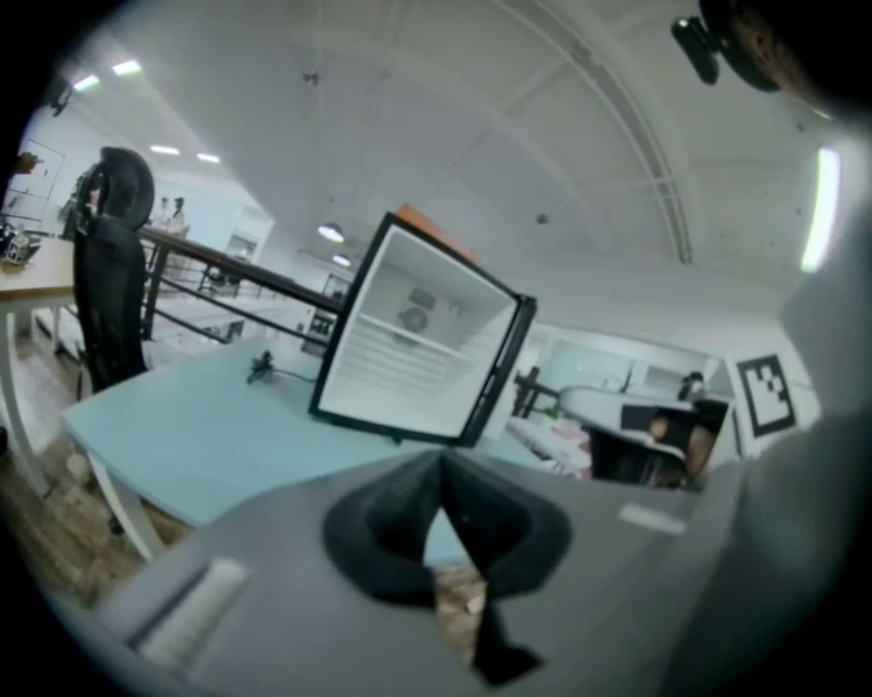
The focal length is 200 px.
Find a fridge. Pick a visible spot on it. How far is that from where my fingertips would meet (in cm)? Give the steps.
Where the fingertips would meet: at (451, 442), depth: about 11.0 cm
Fridge: at (428, 338), depth: about 66.5 cm
Forward = object depth - fingertip depth = 66.5 - 11.0 = 55.5 cm
Right of the fingertips: about -3.6 cm
Down from the fingertips: about -8.6 cm
Distance = sqrt(forward^2 + right^2 + down^2) = sqrt(55.5^2 + (-3.6)^2 + (-8.6)^2) = 56.3 cm
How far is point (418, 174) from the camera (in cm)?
250.8
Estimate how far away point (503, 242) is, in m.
3.478
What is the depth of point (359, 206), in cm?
341.8
